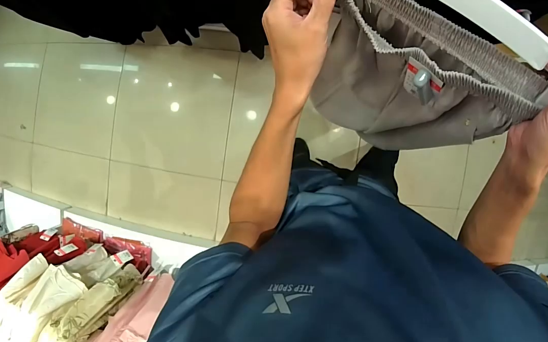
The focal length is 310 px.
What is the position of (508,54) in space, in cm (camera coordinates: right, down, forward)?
(20.5, -9.6, 20.1)

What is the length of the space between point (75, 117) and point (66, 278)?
1.171m

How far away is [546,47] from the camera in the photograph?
164mm

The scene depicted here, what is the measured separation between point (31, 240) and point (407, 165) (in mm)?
1864

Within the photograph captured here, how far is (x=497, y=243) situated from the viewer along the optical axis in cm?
30.6

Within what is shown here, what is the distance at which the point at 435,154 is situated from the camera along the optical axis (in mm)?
1617

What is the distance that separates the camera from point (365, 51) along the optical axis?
356 mm

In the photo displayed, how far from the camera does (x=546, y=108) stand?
184 millimetres

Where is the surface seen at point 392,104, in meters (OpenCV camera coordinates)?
(0.176, -0.097, 0.434)

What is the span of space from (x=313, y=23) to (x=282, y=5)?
3.5 cm

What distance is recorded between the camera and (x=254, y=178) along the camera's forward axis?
1.259 feet

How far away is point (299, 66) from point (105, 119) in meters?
1.556

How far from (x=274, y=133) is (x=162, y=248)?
1.306m

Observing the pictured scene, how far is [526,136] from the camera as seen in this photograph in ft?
0.705

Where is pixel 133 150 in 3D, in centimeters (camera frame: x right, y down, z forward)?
(-73.2, -9.8, 151.7)

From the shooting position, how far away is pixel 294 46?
0.286m

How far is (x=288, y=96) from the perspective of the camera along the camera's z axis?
321 millimetres

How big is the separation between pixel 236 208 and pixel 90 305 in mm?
580
